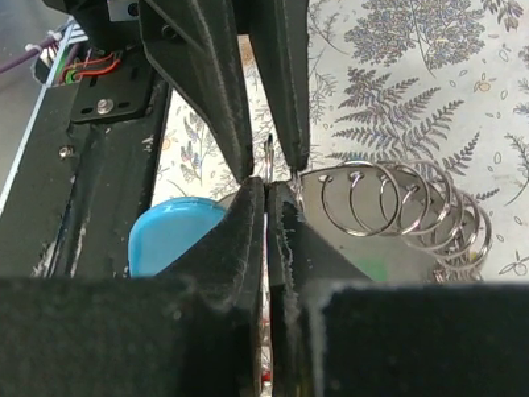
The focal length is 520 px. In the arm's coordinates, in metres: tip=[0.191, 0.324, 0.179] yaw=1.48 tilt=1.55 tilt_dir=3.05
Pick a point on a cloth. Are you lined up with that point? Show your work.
Cloth: at (497, 4)
Going straight down, the gripper lands at: (349, 353)
Gap right in the image ≈ 0.139 m
Gap up in the image ≈ 0.246 m
Image right, in the arm's axes = (cos(yaw), sin(yaw)) = (cos(1.48), sin(1.48)) = (0.091, 0.996)
Image up, in the arm's axes = (-sin(yaw), cos(yaw)) = (-0.996, 0.091)
Move = gap right * image right + gap up * image up = 0.139 * (0.091, 0.996) + 0.246 * (-0.996, 0.091) = (-0.232, 0.161) m
Goal = tip + move = (0.191, 0.324) + (-0.232, 0.161) = (-0.041, 0.485) m
Length of the move = sqrt((-0.232)^2 + 0.161^2) = 0.282 m
Lined up (within 0.02 m)? 0.282 >= 0.02, so no
